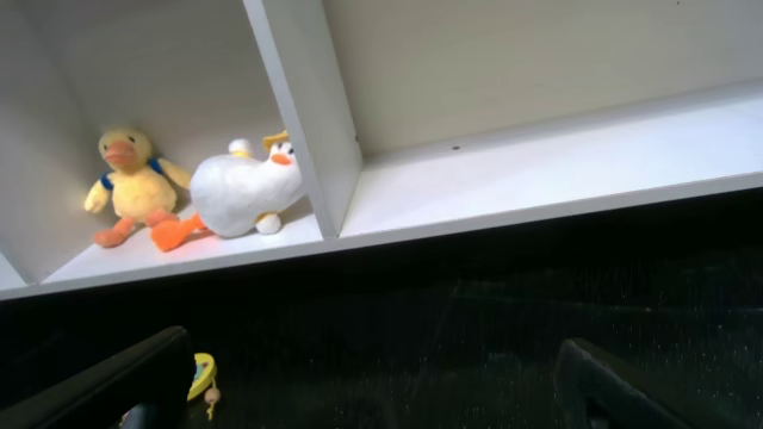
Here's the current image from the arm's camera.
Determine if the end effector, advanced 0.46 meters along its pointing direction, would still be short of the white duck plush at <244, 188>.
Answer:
no
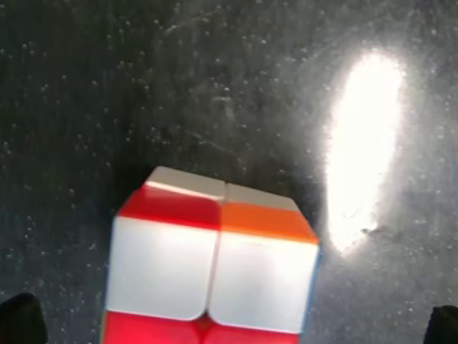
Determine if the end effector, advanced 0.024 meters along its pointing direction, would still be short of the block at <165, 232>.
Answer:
no
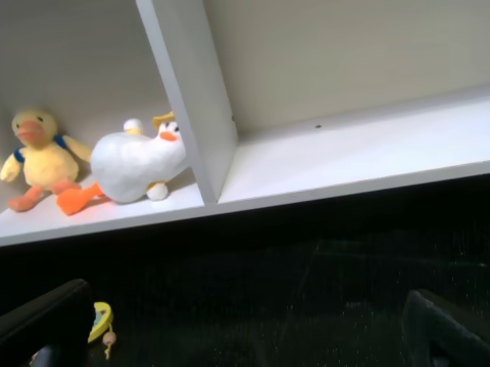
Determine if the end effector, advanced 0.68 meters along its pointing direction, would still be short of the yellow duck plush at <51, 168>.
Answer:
no
